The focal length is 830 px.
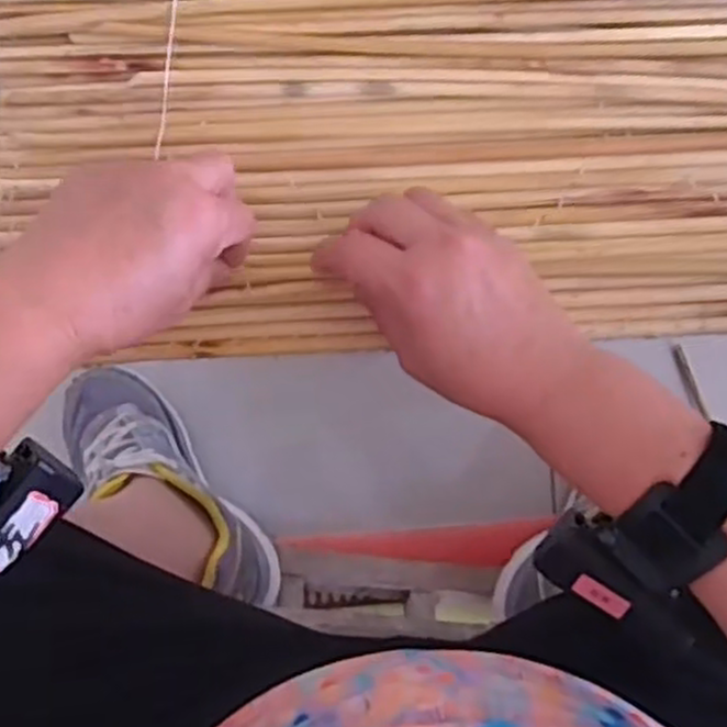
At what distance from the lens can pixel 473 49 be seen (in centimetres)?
45.1

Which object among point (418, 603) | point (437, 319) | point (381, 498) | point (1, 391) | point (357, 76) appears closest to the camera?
point (1, 391)

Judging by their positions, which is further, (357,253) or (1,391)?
(357,253)

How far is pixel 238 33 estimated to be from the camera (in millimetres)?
439

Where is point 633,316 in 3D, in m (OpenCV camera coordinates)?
(0.144, -0.026, 0.460)

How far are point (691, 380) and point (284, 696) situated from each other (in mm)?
553

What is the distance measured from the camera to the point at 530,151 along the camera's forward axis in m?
0.460

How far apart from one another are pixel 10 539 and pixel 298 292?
18.9 cm

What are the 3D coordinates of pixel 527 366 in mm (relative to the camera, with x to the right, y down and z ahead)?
(70, 0, 365)

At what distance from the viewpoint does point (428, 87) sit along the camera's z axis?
1.482ft

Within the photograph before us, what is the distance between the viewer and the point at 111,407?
0.694m

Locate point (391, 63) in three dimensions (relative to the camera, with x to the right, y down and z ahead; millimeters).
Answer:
(14, -164, 450)

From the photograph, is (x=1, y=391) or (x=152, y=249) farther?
(x=152, y=249)

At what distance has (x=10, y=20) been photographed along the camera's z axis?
17.23 inches

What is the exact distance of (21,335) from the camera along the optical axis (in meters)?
0.308

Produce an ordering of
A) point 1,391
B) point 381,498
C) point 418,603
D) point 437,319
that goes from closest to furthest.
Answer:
point 1,391
point 437,319
point 418,603
point 381,498

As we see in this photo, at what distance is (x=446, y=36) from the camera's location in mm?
449

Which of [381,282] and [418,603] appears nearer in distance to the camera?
[381,282]

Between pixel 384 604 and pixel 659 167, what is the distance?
442 mm

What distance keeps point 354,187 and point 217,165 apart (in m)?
0.091

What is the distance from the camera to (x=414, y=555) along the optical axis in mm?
736

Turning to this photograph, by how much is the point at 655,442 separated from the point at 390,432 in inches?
33.00

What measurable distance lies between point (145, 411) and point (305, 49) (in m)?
0.361
